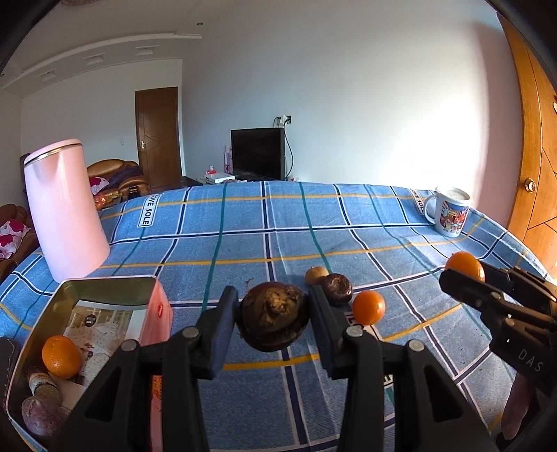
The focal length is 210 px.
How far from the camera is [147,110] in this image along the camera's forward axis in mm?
3007

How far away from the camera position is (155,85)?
2854mm

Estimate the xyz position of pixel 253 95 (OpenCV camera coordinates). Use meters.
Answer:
(-0.194, -1.441, 1.801)

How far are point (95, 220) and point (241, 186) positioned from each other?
290 mm

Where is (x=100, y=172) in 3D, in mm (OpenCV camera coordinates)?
(-2812, -1073, 2502)

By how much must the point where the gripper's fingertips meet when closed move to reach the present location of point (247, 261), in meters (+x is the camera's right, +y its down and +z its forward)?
(-0.034, -0.002, 0.160)

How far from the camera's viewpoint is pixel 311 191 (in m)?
0.422

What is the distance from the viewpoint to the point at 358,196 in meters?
0.425

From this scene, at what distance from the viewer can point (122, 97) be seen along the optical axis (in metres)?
2.521

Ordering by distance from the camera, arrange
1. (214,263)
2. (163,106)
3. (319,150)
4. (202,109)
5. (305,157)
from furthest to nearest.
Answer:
1. (163,106)
2. (202,109)
3. (305,157)
4. (319,150)
5. (214,263)

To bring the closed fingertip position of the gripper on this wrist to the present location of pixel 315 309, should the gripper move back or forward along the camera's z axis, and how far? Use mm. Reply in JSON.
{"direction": "back", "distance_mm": 33}

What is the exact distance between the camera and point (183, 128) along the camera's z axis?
3.534 metres

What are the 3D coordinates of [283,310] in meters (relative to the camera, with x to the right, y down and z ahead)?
(0.006, 0.035, 0.099)

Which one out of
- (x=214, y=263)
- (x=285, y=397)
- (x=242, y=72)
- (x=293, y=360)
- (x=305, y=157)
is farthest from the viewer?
(x=242, y=72)

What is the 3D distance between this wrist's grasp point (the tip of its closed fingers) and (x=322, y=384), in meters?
0.090

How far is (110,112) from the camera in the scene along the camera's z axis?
2.496 m

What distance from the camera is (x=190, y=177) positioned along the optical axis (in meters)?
3.845

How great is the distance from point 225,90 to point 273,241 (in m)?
2.635

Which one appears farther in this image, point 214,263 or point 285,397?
point 214,263

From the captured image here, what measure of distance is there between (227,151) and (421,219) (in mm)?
2275

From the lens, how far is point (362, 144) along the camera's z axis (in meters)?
1.187

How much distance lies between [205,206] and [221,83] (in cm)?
266.7

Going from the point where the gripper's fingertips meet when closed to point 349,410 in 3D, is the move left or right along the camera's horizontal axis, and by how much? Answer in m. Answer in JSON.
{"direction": "right", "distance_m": 0.022}

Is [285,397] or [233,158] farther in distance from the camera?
[233,158]

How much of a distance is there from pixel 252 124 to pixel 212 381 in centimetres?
222.7

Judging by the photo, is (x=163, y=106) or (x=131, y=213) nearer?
(x=131, y=213)

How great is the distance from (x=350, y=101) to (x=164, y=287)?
1454mm
